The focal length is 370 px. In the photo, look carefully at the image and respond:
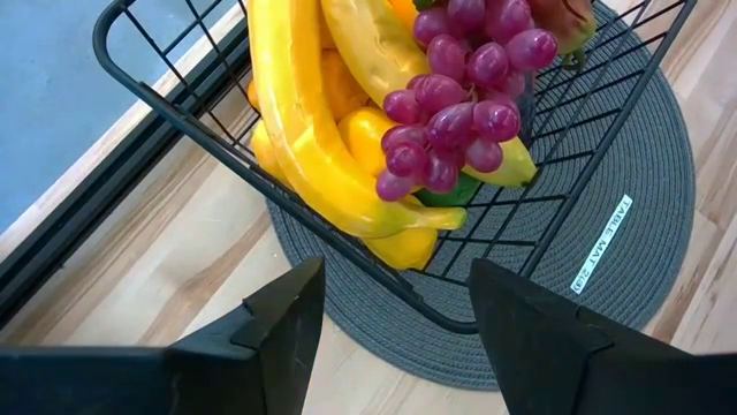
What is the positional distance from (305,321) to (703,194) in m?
0.396

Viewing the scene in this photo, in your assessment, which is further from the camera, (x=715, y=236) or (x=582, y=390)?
(x=715, y=236)

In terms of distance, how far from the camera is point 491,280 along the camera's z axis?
9.1 cm

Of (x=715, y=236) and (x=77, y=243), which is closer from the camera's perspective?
(x=77, y=243)

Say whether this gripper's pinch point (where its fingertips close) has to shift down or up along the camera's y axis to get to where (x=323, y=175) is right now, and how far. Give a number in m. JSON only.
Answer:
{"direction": "up", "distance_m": 0.037}

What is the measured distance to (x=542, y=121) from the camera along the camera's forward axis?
31.8cm

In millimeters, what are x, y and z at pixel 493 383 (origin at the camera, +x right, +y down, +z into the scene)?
(92, 129, 278)

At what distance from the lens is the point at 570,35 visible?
0.707 ft

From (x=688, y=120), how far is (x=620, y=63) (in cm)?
8.1

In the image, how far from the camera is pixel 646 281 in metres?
0.305

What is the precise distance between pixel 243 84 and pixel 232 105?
19 mm

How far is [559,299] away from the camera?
0.079 meters

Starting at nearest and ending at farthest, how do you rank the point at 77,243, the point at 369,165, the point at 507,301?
1. the point at 507,301
2. the point at 369,165
3. the point at 77,243

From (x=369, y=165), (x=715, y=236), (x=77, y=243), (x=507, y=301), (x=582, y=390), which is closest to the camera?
(x=582, y=390)

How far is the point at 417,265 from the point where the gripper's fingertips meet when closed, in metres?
0.143

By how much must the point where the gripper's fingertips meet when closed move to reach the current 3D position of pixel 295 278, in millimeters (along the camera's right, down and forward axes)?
(-28, -3, -21)

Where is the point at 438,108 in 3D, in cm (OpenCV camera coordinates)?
(3.0, -4.6, 16.8)

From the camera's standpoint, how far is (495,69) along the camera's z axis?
6.56 inches

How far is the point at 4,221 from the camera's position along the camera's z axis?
0.851 feet

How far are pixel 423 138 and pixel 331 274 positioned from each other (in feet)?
0.477

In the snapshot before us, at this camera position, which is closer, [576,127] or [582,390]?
[582,390]

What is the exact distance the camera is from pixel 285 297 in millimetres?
77

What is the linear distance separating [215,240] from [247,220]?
0.026m

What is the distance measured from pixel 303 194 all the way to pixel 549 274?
214mm

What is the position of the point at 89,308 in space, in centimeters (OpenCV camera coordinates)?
(-19.6, 6.8, 25.6)

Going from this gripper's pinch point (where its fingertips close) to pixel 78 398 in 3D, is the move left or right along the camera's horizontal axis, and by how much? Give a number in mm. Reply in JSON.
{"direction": "left", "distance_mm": 38}

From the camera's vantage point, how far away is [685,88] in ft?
1.130
